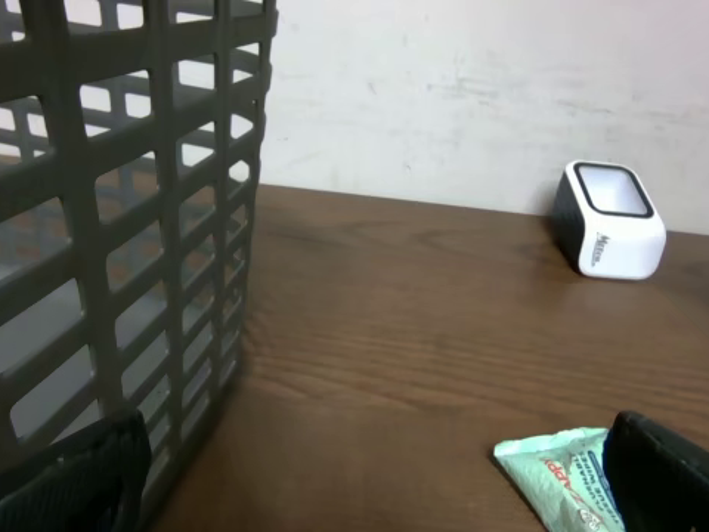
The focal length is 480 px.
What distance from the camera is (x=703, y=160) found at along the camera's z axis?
1.833 ft

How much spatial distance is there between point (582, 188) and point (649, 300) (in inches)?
5.20

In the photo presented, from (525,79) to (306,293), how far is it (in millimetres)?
351

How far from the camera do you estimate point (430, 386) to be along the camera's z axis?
0.342 metres

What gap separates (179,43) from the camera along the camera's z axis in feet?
0.473

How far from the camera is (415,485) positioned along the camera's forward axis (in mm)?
274

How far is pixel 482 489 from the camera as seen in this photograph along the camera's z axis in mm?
275

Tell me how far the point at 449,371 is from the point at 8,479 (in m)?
0.317

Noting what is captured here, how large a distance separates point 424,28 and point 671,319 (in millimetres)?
392

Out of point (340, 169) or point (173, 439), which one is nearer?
point (173, 439)

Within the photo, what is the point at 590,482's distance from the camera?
0.846ft

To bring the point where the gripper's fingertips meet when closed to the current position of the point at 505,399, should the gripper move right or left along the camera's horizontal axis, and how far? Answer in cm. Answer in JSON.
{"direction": "right", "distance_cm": 10.5}

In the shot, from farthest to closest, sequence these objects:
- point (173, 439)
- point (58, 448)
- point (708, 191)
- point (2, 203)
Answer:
point (708, 191)
point (173, 439)
point (2, 203)
point (58, 448)

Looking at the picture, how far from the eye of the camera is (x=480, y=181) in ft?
1.974

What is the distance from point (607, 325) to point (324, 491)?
11.89 inches

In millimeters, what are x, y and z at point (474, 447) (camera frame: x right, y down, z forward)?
(76, 115, 300)

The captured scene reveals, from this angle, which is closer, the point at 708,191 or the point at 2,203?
the point at 2,203

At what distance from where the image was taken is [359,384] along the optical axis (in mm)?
337

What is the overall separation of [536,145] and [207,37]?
49.8 centimetres

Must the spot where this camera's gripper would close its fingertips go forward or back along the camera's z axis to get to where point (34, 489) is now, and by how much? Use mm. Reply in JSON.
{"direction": "back", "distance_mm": 26}

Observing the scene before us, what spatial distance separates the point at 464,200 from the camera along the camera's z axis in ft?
2.024

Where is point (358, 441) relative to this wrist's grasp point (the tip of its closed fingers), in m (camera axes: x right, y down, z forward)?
(0.000, 0.075, 0.202)

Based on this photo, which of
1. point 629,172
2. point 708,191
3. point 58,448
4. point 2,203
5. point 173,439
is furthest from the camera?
point 708,191

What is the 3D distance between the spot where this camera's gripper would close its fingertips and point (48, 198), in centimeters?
8.9

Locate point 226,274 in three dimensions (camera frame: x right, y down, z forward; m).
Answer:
(-0.065, 0.004, 0.247)

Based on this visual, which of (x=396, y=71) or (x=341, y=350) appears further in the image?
(x=396, y=71)

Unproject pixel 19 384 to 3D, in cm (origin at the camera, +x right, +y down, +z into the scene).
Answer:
(-8.1, 2.9, 11.9)
